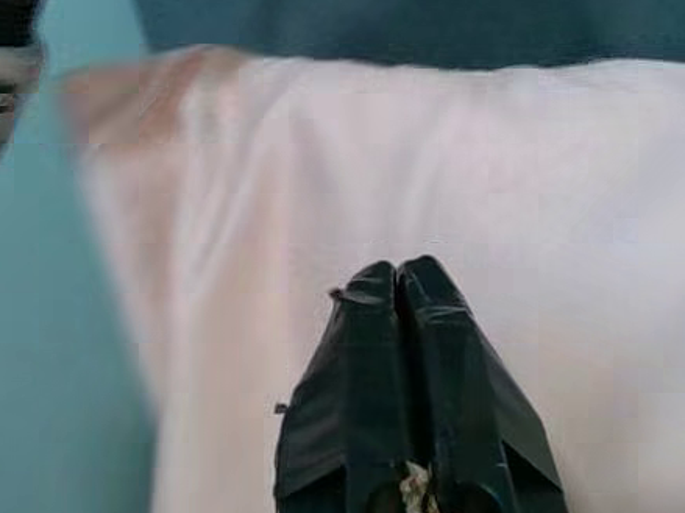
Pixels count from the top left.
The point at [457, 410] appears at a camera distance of 7.0cm.
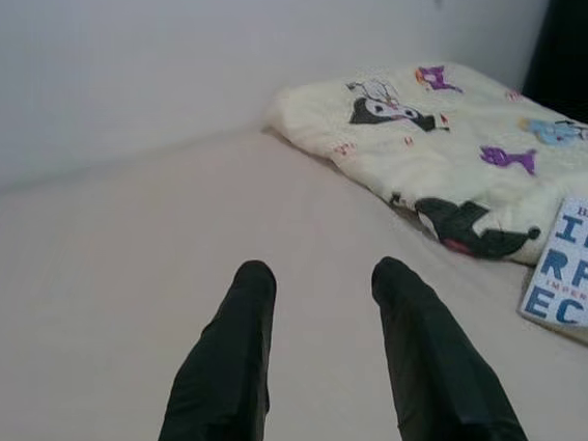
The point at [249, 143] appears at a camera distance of 93.8cm.
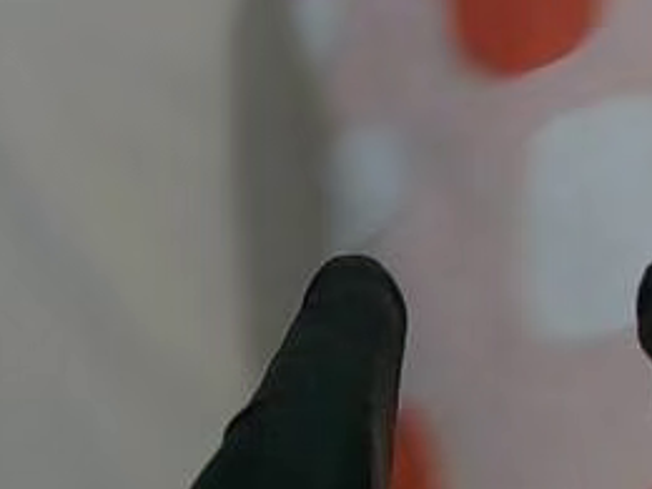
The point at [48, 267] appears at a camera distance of 46.2cm.
